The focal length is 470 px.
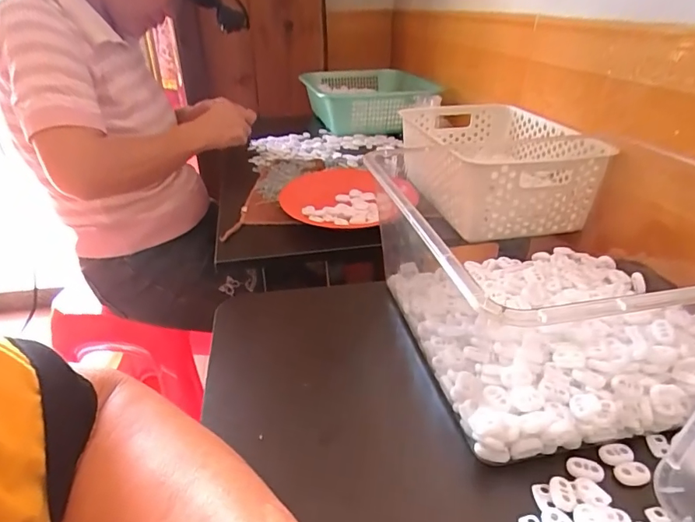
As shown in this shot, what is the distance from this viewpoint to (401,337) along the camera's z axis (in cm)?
44.2

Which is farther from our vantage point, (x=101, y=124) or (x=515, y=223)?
(x=101, y=124)

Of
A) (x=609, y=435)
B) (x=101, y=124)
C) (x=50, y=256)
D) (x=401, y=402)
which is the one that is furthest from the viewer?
(x=50, y=256)

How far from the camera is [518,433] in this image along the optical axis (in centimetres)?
31.3

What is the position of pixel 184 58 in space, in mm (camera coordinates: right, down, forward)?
(-396, -492, 1148)

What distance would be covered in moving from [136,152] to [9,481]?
0.593 metres

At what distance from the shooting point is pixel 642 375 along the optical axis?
351 mm

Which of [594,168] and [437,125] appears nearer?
[594,168]

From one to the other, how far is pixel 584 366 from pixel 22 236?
0.870m

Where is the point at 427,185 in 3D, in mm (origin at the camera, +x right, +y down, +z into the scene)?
(119, -112, 697)

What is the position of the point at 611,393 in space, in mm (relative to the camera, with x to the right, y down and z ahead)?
(188, 94, 335)

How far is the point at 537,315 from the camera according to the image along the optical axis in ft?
0.752

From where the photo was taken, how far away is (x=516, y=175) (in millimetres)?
551

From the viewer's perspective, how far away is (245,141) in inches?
35.11

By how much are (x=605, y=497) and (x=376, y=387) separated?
0.201 metres

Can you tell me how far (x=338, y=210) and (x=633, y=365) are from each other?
40.6 cm

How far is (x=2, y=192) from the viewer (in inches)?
30.49

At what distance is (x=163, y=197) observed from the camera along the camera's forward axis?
86.6 centimetres

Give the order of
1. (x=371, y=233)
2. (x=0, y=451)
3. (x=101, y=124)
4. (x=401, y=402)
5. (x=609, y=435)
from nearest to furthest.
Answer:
(x=0, y=451) < (x=609, y=435) < (x=401, y=402) < (x=371, y=233) < (x=101, y=124)

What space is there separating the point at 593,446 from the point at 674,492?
0.051 meters

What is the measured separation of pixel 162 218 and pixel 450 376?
2.138ft

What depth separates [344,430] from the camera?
0.443 metres

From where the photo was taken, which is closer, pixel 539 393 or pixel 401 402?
pixel 539 393
